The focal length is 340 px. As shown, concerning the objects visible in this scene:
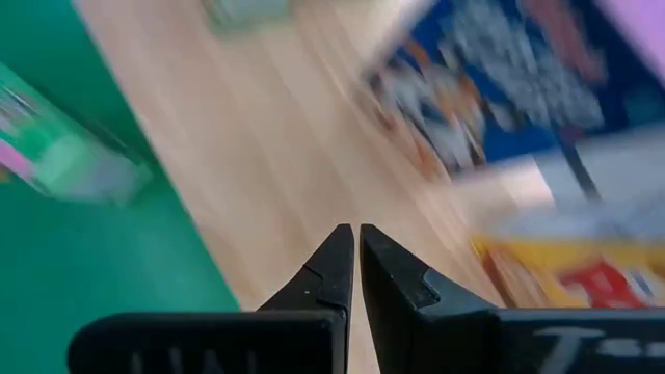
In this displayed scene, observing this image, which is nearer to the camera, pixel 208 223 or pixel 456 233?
pixel 208 223

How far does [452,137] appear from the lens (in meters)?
0.157

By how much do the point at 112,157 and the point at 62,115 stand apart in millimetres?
32

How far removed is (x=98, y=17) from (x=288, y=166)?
12.0 centimetres

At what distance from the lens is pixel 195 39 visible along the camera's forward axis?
176 mm

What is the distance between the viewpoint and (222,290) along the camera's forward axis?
0.301 meters

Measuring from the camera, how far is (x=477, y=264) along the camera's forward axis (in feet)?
0.641

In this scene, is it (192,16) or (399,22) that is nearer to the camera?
(192,16)

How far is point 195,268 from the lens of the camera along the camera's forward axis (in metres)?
0.297

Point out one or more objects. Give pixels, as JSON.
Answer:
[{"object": "yellow box", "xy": [566, 275]}]

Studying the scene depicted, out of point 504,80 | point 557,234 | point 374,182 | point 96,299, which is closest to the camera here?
point 504,80

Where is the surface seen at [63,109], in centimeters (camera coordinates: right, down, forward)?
(-15.3, -4.3, 19.1)

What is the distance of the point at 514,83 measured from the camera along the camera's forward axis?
11.5cm

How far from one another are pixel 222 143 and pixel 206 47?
0.053m

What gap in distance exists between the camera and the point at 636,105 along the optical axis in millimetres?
90

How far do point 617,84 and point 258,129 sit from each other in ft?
0.477

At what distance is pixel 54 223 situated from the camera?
277mm

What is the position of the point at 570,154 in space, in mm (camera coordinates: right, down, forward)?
(81, -10, 113)
